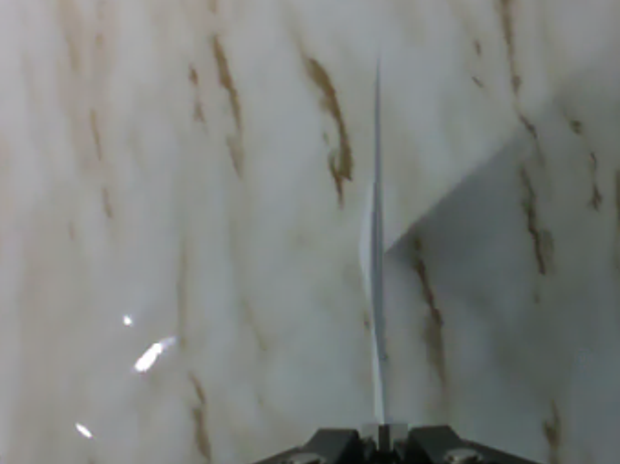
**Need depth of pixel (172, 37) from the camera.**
About 0.620 m

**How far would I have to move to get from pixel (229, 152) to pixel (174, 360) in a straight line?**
About 0.166 m

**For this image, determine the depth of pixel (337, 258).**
About 0.613 m

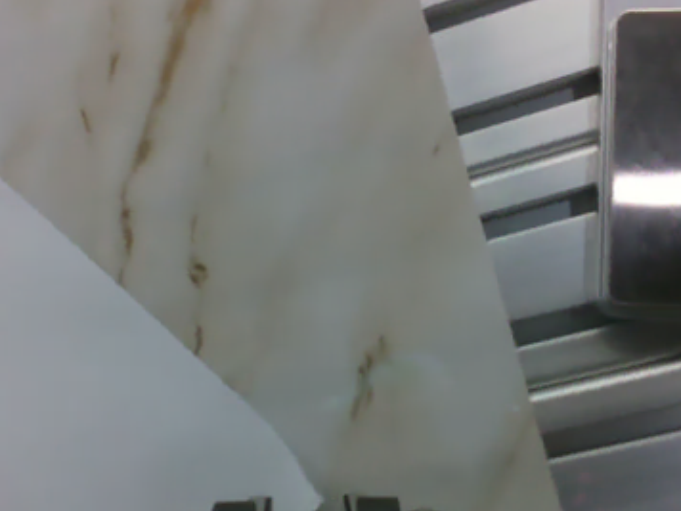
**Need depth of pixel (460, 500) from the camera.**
About 0.303 m

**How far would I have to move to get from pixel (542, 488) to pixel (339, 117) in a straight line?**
About 0.151 m

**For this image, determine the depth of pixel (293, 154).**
About 0.324 m

